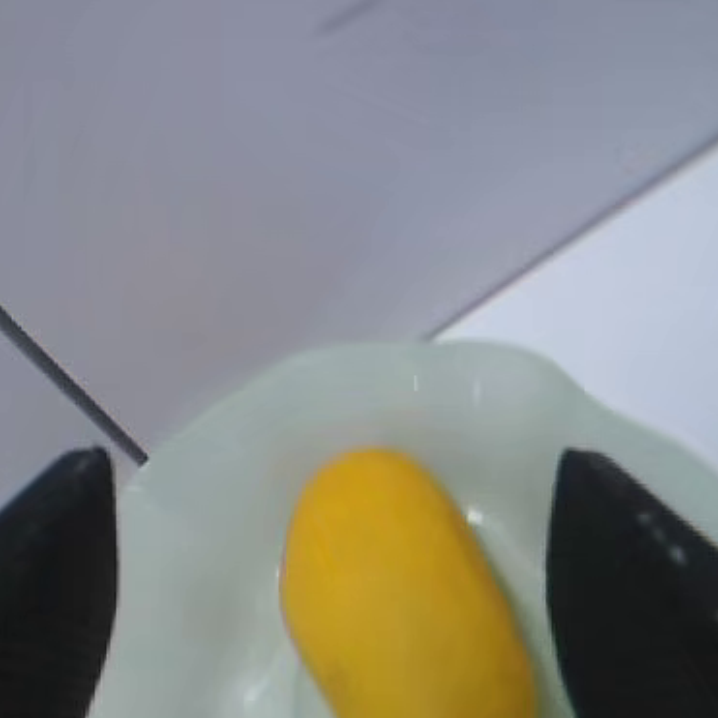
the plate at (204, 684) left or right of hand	left
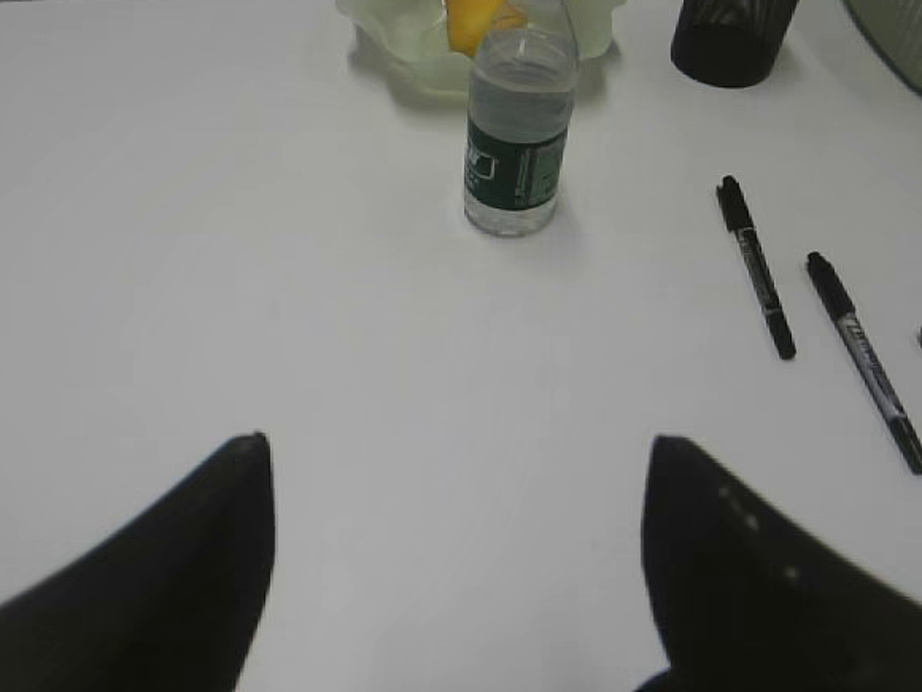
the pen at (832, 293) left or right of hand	right
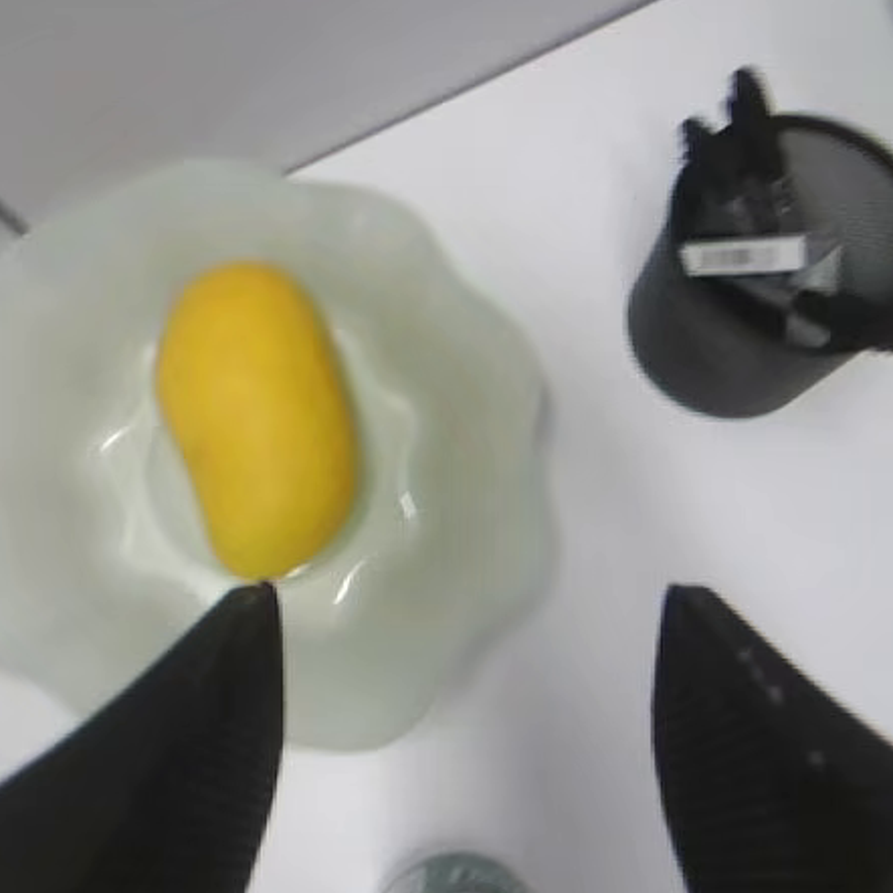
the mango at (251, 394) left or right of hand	left
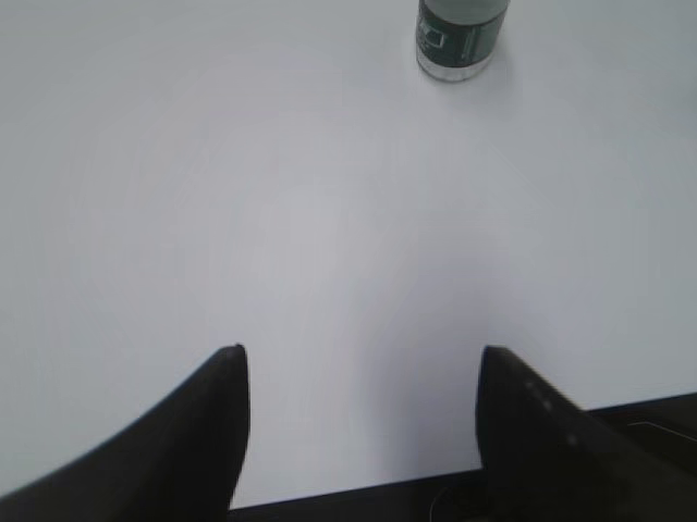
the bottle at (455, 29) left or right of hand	right
